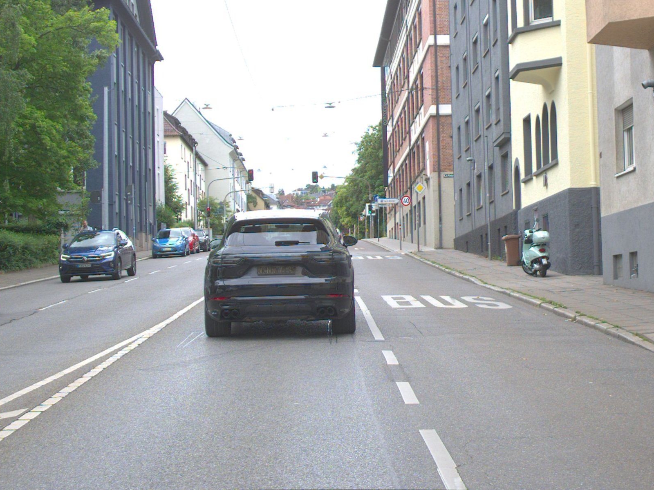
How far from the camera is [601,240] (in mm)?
33678

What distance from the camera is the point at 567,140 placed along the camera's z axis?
3648 centimetres

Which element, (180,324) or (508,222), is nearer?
(180,324)

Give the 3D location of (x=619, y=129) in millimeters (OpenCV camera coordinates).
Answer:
(6022, -2369, 28789)

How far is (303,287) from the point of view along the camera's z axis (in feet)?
56.5

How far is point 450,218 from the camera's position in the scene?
73.8m

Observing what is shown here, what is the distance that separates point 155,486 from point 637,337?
1070 centimetres

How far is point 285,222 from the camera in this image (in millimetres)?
17665

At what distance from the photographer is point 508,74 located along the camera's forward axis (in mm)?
46208

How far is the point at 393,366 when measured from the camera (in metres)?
15.0

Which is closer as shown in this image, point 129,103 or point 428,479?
point 428,479

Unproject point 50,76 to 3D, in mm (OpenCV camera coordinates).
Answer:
(-10653, -6440, 54049)

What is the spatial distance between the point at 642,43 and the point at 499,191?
23.6 metres

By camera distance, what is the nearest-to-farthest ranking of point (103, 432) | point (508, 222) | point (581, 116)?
point (103, 432) → point (581, 116) → point (508, 222)

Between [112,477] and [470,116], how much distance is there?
5261 cm

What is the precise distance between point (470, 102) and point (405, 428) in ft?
165

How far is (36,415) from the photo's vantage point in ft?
38.4

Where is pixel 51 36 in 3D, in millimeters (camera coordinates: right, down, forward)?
(-10129, -7635, 51622)

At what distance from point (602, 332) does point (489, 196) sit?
34.6m

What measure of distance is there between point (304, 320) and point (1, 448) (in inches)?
300

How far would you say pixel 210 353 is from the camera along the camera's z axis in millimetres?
16634

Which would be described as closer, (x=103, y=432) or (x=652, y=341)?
(x=103, y=432)

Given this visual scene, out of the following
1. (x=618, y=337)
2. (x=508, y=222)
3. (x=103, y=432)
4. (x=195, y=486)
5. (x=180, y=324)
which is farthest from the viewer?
(x=508, y=222)
